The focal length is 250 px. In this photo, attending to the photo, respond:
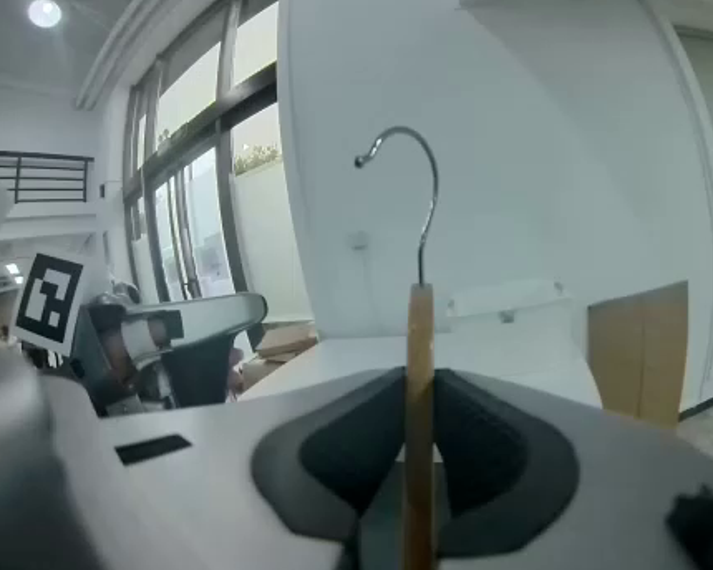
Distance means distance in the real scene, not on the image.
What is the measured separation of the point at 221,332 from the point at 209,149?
2.623 m

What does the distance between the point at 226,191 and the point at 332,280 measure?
1.419 metres

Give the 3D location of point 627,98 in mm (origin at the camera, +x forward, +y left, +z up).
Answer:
(529, -1252, 873)

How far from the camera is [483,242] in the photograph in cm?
101.8

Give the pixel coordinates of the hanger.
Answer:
[418, 385]

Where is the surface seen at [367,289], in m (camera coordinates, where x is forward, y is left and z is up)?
(1.323, -0.055, -0.023)

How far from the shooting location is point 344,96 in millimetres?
1156

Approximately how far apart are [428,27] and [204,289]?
2754 mm

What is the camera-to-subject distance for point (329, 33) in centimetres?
111.3

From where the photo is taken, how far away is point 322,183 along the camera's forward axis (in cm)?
130.9

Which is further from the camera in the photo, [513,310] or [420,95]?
[420,95]

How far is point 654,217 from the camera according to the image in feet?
2.028

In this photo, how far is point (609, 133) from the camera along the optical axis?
24.86 inches

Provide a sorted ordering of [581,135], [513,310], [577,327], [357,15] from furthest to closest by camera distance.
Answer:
1. [357,15]
2. [577,327]
3. [581,135]
4. [513,310]

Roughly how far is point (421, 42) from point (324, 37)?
649 mm

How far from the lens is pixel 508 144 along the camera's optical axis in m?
0.867

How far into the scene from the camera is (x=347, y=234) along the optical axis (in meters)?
1.306
